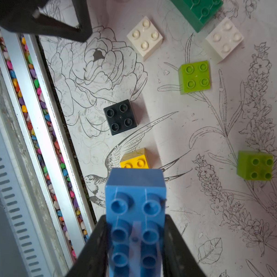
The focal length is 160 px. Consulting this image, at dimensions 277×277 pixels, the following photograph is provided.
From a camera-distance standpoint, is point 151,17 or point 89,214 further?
point 89,214

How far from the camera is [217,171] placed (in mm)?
222

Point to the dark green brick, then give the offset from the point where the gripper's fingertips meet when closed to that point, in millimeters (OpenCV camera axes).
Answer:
(197, 11), offset (70, -185, 83)

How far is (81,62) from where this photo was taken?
21.0 centimetres

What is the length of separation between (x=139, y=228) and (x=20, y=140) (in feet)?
0.748

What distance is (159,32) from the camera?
0.184 meters

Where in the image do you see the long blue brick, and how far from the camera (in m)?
[135, 205], 0.080 m

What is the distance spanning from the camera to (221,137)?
21.5cm

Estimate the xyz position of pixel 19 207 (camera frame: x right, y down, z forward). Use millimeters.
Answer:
(-184, 99, 239)

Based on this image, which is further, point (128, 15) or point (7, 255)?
point (7, 255)

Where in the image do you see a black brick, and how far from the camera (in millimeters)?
(120,117), 179 millimeters

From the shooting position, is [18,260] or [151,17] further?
[18,260]

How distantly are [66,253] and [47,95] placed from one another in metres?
0.231

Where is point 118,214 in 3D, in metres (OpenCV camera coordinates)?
(-0.010, 0.036, 0.079)

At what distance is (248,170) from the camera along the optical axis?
0.199 m

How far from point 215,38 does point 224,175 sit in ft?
0.539

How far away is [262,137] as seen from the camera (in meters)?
0.213

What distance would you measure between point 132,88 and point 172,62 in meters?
0.061

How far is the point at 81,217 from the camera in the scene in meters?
0.246

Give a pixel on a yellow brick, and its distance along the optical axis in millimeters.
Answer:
[135,161], 186 millimeters

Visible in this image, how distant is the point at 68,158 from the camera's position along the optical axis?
0.228 meters
